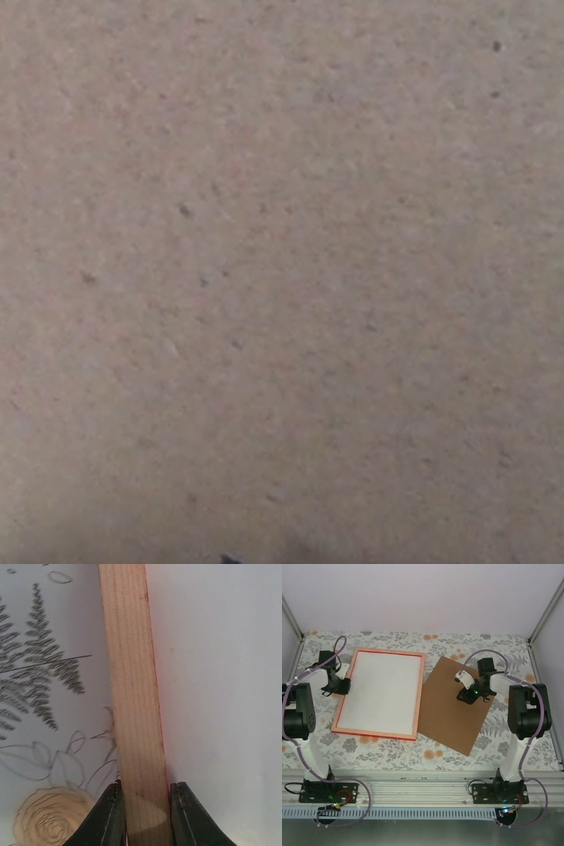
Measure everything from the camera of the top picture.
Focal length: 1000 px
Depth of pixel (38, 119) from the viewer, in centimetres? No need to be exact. 9 centimetres from the camera.
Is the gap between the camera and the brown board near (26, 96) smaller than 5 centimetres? No
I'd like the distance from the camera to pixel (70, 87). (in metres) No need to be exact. It's about 0.09 metres away.
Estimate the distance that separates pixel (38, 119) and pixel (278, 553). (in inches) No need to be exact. ~2 inches
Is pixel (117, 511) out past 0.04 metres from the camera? Yes
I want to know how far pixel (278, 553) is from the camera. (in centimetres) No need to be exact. Close to 9 centimetres.
